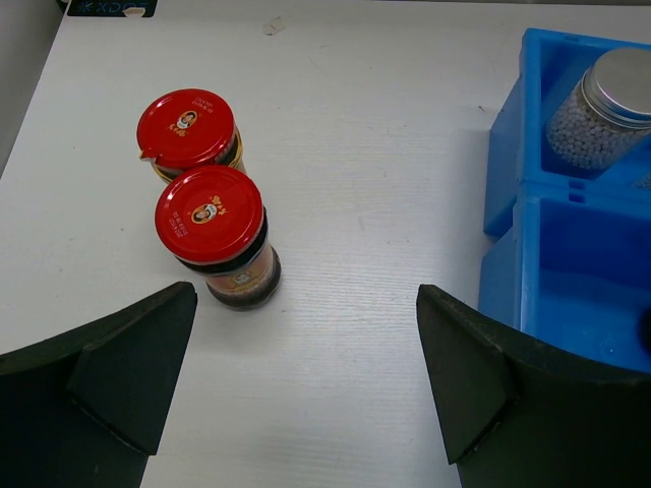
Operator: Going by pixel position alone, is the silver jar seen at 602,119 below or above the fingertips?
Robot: above
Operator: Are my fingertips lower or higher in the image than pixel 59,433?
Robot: higher
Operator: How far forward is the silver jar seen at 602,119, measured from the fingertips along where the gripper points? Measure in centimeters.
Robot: ~14.9 centimeters
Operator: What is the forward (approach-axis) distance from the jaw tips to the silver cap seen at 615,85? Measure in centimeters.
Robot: ~15.9 centimeters
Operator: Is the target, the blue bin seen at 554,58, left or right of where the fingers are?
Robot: right
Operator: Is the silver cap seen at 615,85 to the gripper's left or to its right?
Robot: right
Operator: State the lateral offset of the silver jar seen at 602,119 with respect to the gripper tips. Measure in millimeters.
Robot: 191 millimeters to the right
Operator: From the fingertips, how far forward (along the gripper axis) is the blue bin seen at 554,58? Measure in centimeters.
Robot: ~25.7 centimeters
